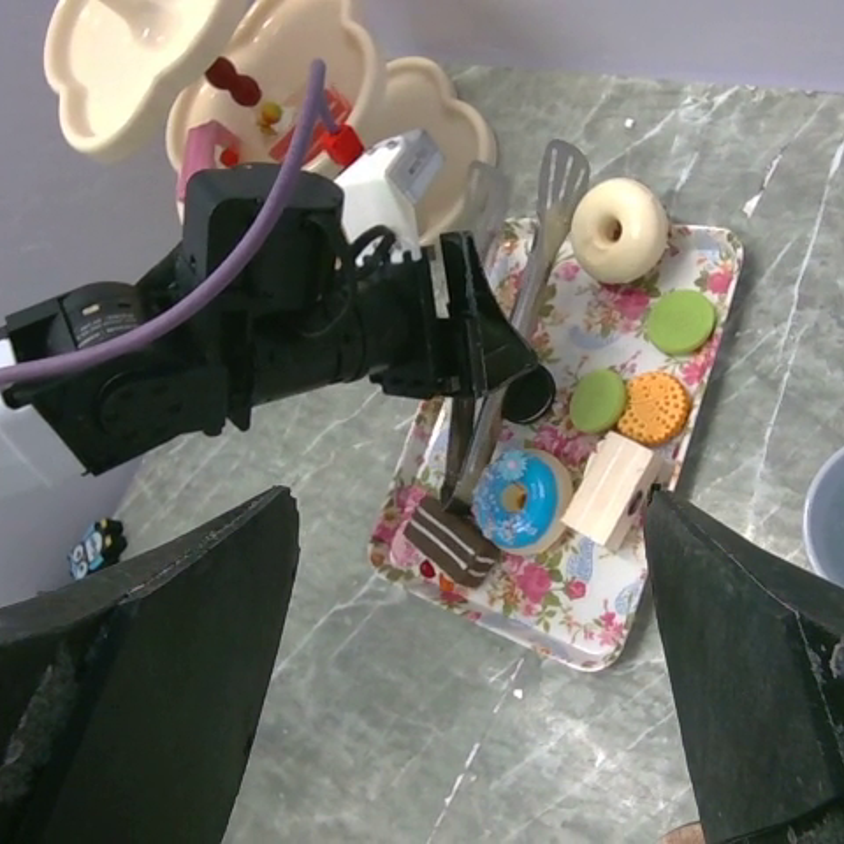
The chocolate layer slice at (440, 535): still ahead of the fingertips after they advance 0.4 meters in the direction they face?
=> No.
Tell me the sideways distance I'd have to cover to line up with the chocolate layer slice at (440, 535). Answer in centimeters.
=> Left 3.3 centimeters.
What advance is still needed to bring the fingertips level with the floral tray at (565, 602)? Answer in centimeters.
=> 11.3 centimeters.
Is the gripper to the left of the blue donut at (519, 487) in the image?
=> Yes.
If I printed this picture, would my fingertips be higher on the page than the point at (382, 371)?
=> No.
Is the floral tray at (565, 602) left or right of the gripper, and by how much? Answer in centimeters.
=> Right 5.0 centimeters.
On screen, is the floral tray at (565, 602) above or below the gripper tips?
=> Below.
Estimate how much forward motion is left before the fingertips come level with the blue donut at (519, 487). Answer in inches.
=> 6.8 inches.
